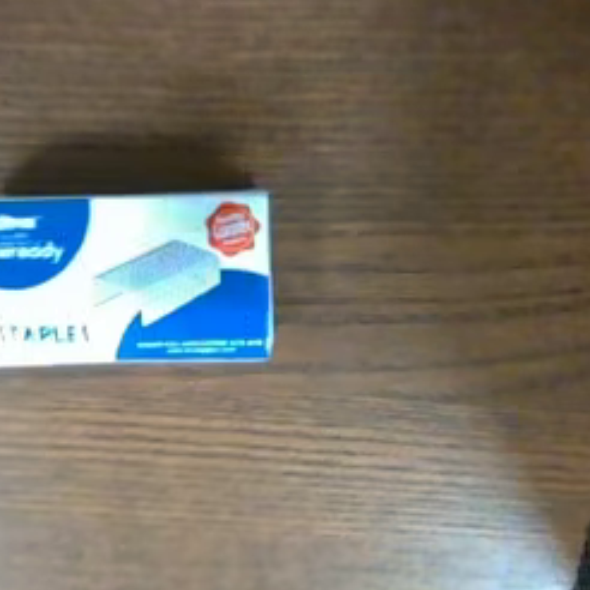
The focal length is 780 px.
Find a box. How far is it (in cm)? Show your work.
Position in the image: (123, 279)
Edge pixels: (121, 197), (125, 360)
Apparent size = sqrt((125 - 121)**2 + (360 - 197)**2) = 163 px
Real size ~ 2.9 cm
Distance = focal length * real size / apparent size = 780 * 2.9 / 163 = 13.9 cm
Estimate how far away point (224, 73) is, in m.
0.145
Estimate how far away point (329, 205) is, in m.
0.150
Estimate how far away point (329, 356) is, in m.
0.156
